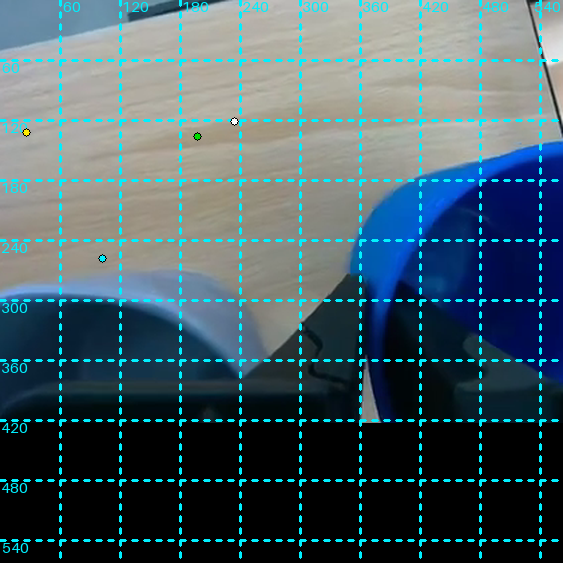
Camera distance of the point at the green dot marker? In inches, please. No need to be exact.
7
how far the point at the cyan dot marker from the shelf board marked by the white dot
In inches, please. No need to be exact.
3
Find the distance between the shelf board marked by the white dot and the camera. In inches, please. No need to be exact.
7
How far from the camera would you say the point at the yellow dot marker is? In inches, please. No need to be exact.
7
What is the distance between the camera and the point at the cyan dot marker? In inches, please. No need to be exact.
7
